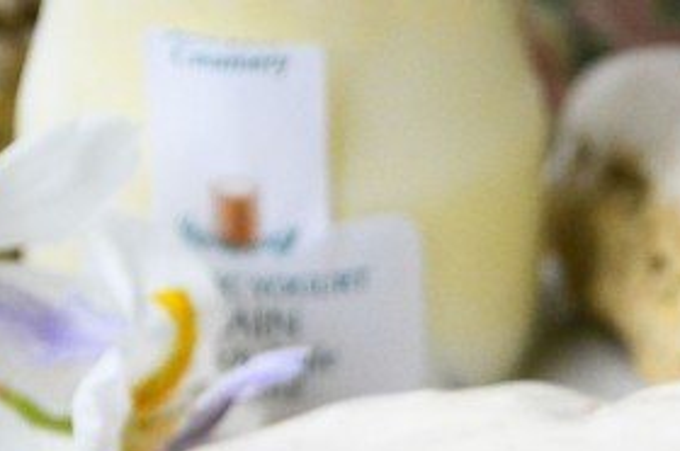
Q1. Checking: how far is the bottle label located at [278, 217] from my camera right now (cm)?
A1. 33.1

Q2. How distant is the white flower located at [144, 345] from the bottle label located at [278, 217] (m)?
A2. 0.023

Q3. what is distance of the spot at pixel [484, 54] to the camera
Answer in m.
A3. 0.340

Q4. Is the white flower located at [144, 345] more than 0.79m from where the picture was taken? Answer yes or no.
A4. no

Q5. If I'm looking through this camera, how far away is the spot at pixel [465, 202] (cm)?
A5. 34.2

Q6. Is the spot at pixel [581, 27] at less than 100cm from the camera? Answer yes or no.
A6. yes

